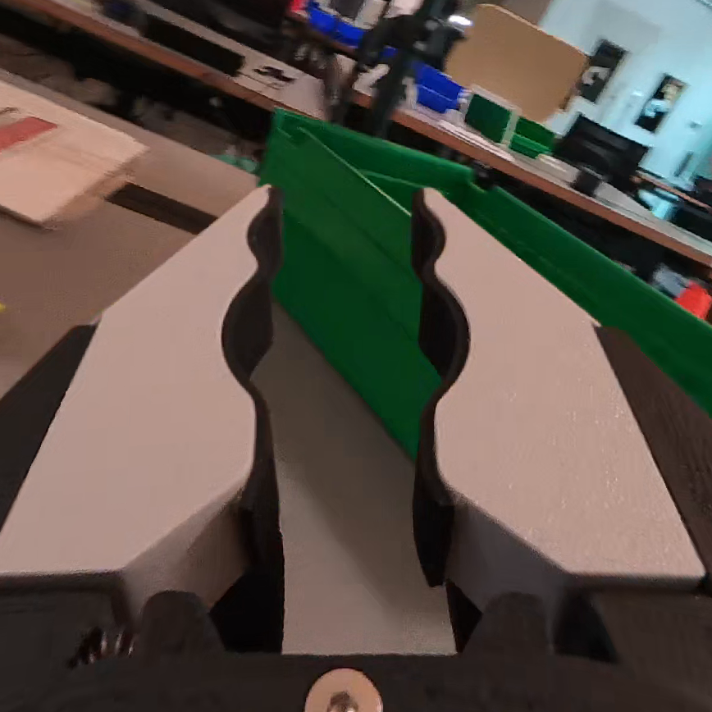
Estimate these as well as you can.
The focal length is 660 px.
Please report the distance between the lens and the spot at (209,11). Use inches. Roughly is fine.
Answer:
Depth: 100in.
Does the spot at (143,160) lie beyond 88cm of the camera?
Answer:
no
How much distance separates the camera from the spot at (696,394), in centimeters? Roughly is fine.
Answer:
Depth: 42cm.
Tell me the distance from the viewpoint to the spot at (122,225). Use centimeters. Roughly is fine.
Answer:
The depth is 40cm.
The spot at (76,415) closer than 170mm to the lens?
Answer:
yes
